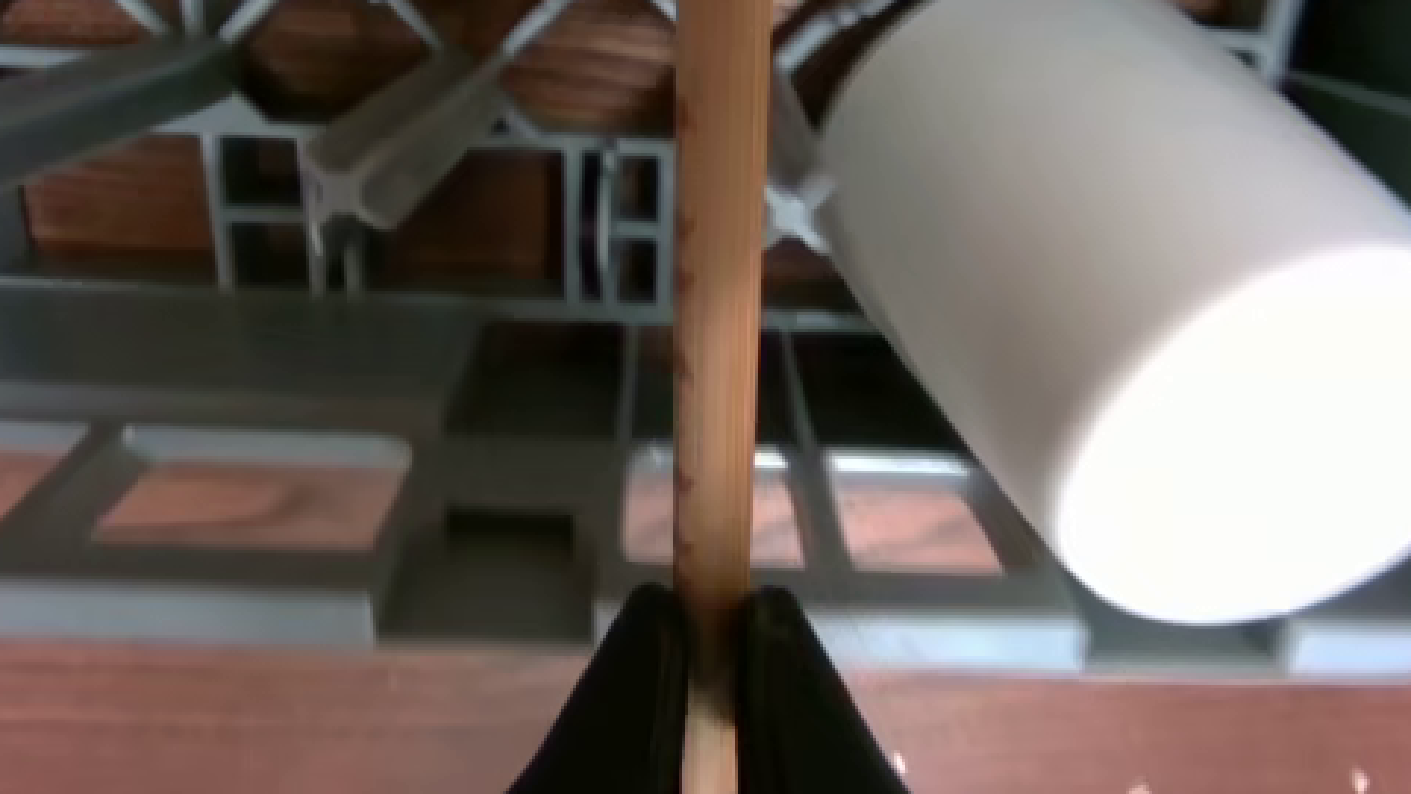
Along its longest axis, how long is the small cup? (Unit: mm) Return JSON.

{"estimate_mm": 105}

Set the gripper width for the small cup: how wide is it? (Unit: mm) Return JSON.

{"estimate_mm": 59}

